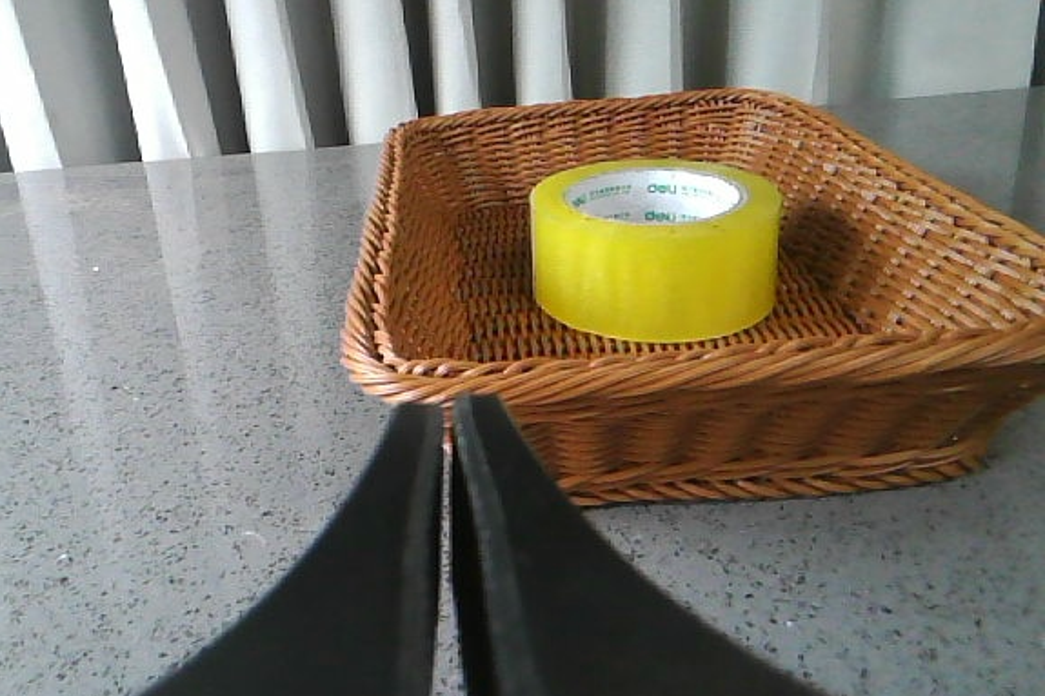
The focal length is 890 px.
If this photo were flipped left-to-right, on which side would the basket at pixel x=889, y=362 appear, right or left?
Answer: left
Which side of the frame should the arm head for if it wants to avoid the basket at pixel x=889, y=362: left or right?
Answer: left
